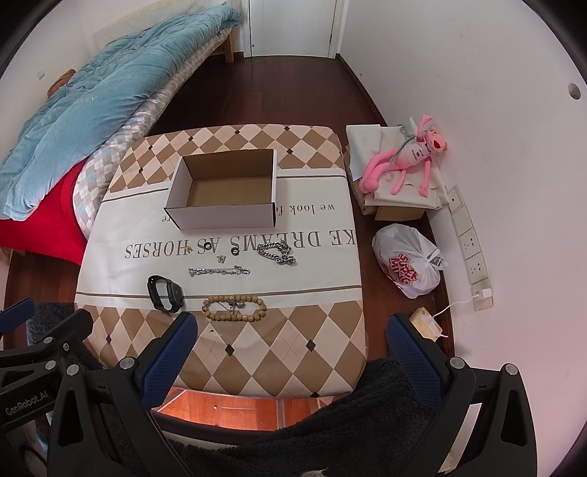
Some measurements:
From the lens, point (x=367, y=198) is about 0.741 m away.
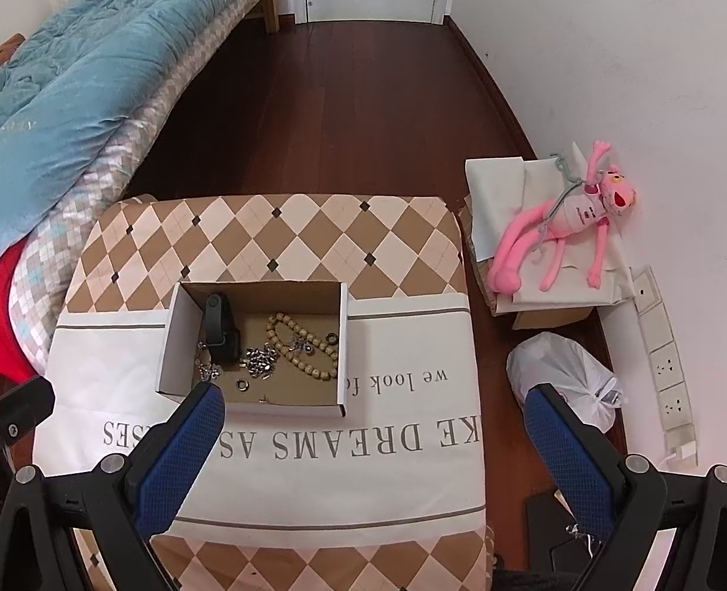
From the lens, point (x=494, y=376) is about 0.829 m away.
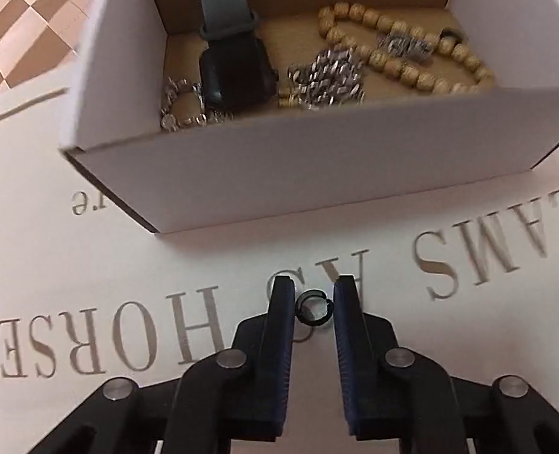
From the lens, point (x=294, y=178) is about 0.118 m away.
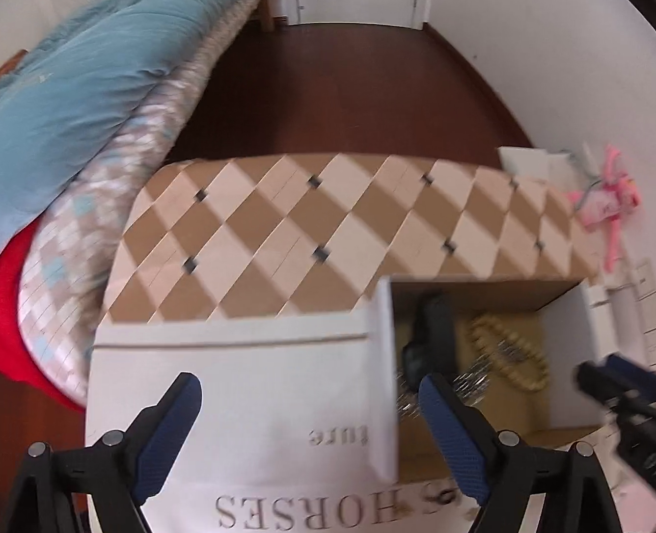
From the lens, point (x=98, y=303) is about 0.271 m away.
